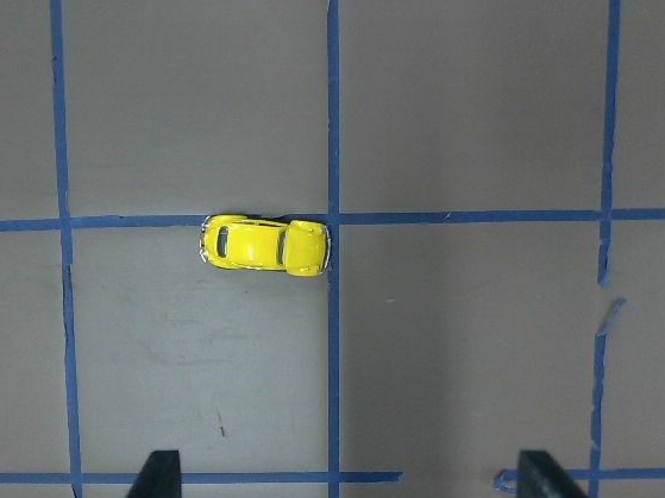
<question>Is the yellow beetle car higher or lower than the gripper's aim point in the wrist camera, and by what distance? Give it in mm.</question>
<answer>44 millimeters up</answer>
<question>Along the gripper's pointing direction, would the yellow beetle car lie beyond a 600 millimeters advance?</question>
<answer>no</answer>
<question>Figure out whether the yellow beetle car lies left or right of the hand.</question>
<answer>left</answer>
